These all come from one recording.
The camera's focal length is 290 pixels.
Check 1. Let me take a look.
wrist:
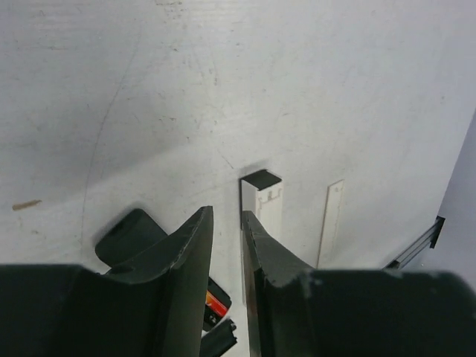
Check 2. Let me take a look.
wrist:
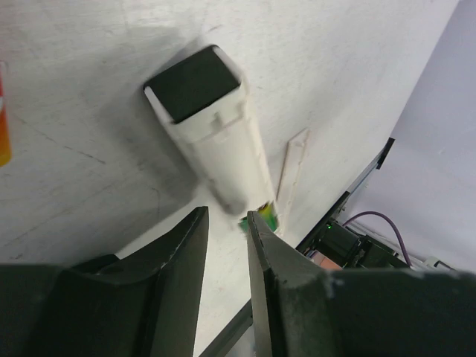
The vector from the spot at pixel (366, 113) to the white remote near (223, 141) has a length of 31 cm.
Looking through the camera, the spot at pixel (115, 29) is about 8 cm away.
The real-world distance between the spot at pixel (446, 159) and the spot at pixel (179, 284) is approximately 71 cm.
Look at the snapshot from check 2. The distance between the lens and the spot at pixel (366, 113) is 36 cm.
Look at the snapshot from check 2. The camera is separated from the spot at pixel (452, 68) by 52 cm.
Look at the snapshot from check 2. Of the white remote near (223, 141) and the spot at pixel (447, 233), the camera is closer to the white remote near (223, 141).
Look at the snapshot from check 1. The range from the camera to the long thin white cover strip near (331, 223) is 36 cm.
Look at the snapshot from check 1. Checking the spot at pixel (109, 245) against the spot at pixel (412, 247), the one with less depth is the spot at pixel (109, 245).
